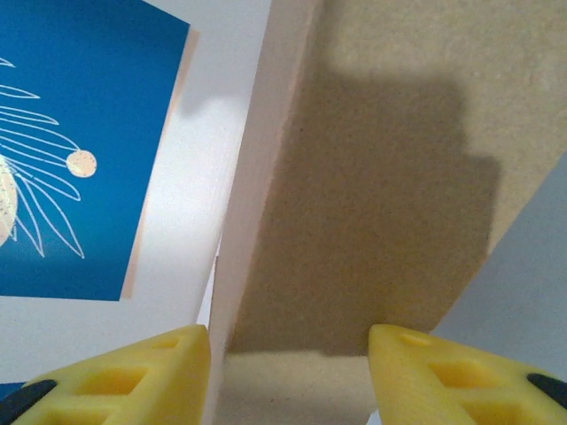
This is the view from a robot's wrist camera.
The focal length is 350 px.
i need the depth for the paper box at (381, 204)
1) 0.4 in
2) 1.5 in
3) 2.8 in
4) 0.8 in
3
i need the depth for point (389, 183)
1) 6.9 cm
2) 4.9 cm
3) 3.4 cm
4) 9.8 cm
1
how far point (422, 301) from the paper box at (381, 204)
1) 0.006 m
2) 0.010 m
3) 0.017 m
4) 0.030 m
4
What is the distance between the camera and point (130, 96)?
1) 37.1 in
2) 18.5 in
2
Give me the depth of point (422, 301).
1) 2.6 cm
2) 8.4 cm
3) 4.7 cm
2
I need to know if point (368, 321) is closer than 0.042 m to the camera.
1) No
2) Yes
1
